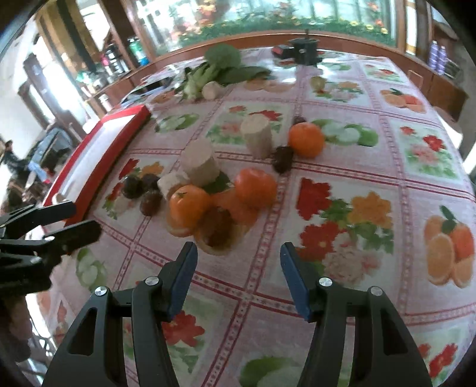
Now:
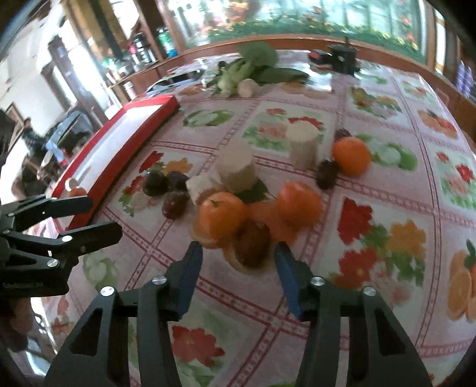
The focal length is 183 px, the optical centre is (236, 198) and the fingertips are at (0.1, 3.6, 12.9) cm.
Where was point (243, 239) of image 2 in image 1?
[208, 224]
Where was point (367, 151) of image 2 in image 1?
[321, 133]
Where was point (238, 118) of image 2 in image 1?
[202, 119]
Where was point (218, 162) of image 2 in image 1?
[183, 161]
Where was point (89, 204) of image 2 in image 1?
[74, 211]
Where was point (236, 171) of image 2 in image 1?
[198, 166]
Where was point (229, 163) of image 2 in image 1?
[190, 160]
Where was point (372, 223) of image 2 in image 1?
[332, 198]
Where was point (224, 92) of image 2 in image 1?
[190, 97]
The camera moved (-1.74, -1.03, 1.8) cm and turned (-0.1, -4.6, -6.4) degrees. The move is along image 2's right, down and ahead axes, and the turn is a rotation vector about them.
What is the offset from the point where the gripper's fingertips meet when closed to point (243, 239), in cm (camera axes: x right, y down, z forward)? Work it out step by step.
In image 1: (208, 224)
Lens distortion: small
Without the rotation = (208, 224) rotated by (0.1, 4.6, 6.4) degrees = (220, 221)
Disparity in x = 220 − 243 = -23 px
Pixels from centre = 220 − 236 = -16 px
Depth = (focal length × move right − pixels from centre × move ahead) / disparity = (183 × (-1.74) − (-16) × 1.8) / (-23) = (-318.42 − (-28.8)) / (-23) = -289.62 / (-23) = 12.6 cm
Right of the camera = (x − centre x) × depth / focal length = (243 − 236) × 12.6 / 183 = 0.5 cm
Down from the camera = (y − centre y) × depth / focal length = (239 − 198) × 12.6 / 183 = 2.8 cm
From the fingertips = (right, down, depth) − fingertips = (0.5, 2.8, 12.6) − (0.1, 3.6, 12.9) = (0.4, -0.8, -0.3) cm
Between the fingers? yes
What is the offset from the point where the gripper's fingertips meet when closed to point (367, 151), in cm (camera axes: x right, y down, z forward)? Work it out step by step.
In image 1: (321, 133)
Lens distortion: too large to triangulate
Estimated depth ≈ 12.2 cm
Right of the camera ≈ 11.0 cm
Down from the camera ≈ -4.0 cm
From the fingertips = (right, down, depth) − fingertips = (11.0, -4.0, 12.2) − (0.1, 3.6, 12.9) = (10.9, -7.6, -0.7) cm
Between the fingers? no
